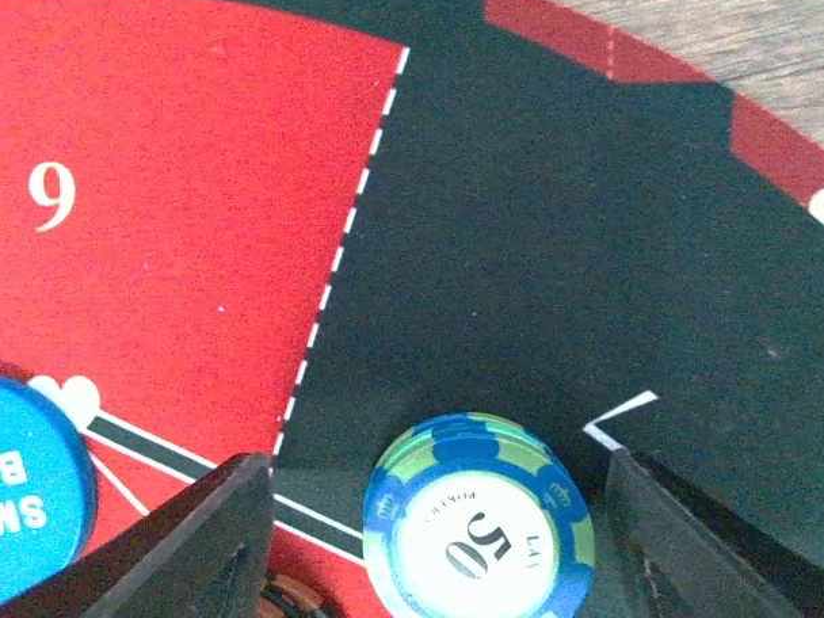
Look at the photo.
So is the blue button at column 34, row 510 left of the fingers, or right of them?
left

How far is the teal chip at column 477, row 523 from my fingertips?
10 millimetres

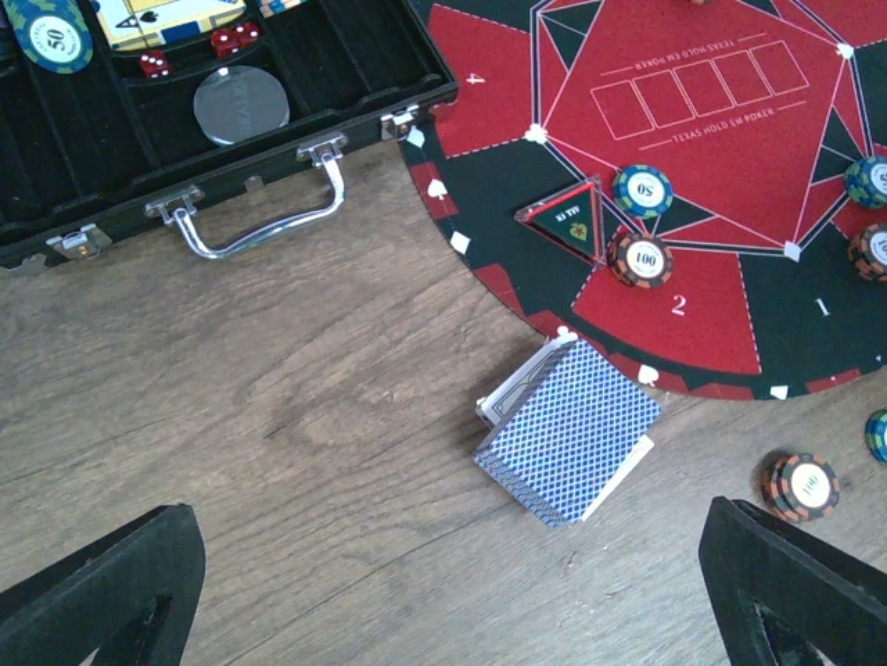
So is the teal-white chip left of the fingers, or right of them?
right

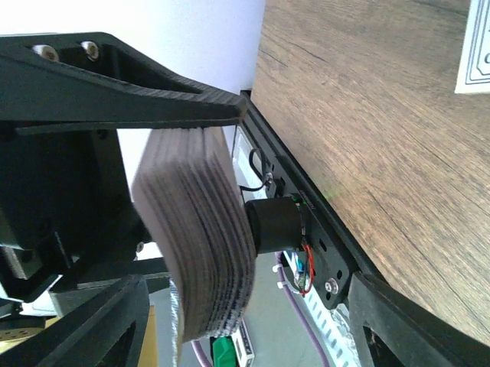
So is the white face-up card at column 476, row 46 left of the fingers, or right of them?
right

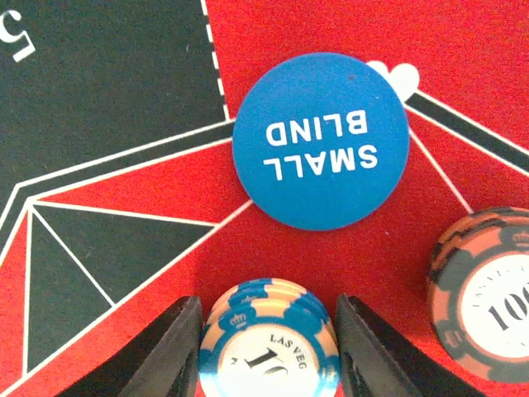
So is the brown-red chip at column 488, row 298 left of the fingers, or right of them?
right

